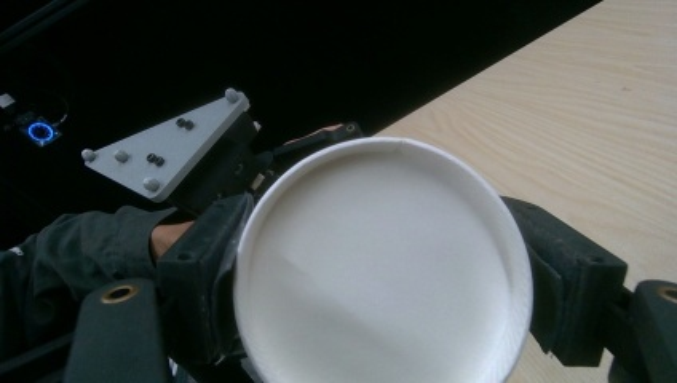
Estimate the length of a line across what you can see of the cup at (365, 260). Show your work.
True span ≈ 5.9 cm
Opposite edges: (238, 260), (527, 260)
Span in pixels = 527 − 238 = 289 px
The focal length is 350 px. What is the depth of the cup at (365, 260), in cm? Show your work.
Depth = focal length × true span ÷ span in pixels = 350 × 5.9 ÷ 289 = 7.1 cm
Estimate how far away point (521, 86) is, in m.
0.42
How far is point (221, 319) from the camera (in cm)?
7.1
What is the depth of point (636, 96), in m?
0.32
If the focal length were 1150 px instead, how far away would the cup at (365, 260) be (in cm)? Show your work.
Depth = focal length × true span ÷ span in pixels = 1150 × 5.9 ÷ 289 = 23.5 cm
